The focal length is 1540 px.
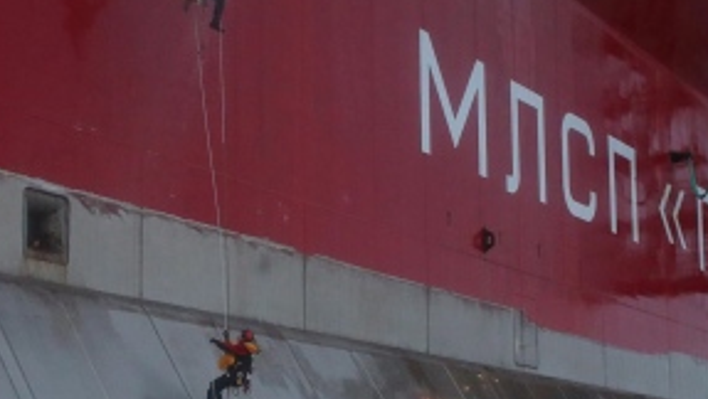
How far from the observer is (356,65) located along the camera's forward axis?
17.1m

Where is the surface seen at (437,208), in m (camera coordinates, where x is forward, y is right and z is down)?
(18.60, 1.00, 0.11)

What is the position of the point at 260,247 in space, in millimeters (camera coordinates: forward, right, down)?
(14929, -911, 467)

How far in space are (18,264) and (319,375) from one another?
426 cm

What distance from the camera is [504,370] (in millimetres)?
19842

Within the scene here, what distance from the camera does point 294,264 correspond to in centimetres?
1546

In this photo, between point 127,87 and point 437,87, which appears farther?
point 437,87

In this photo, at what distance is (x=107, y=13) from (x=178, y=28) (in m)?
1.04

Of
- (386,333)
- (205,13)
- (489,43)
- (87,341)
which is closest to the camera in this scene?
(87,341)

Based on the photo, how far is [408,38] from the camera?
1824cm

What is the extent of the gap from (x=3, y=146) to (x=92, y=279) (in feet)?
4.72

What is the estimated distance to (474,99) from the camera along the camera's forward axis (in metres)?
19.8

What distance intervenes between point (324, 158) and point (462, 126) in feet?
11.6

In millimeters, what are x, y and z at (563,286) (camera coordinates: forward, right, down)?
(22057, 2973, 1249)

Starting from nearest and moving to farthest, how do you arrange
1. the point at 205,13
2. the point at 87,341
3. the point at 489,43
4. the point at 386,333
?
1. the point at 87,341
2. the point at 205,13
3. the point at 386,333
4. the point at 489,43

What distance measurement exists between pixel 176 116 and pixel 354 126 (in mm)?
3412

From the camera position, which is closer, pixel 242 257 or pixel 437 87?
pixel 242 257

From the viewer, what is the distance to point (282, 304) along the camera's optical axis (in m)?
15.2

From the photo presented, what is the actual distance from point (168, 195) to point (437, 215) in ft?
18.2

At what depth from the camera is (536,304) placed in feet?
69.3

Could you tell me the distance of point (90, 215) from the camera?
12.7 meters

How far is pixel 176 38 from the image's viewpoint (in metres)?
14.0

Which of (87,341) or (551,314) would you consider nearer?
(87,341)
